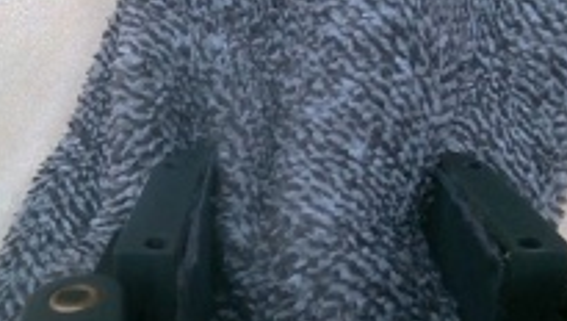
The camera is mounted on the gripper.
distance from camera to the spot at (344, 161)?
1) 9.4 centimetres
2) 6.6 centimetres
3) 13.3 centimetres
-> 1
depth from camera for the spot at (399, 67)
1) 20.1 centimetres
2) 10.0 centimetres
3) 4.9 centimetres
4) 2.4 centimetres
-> 2
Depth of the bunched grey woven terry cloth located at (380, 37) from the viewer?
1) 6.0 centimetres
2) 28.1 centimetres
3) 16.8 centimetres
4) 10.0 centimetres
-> 4
